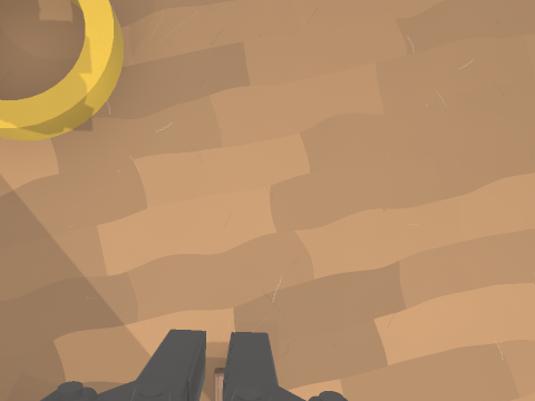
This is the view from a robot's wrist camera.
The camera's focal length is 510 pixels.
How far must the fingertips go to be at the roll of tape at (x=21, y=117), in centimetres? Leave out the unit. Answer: 18.9
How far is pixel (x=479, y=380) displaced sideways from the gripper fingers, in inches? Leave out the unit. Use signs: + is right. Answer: 5.1
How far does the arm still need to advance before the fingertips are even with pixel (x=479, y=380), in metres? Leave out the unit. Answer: 0.135
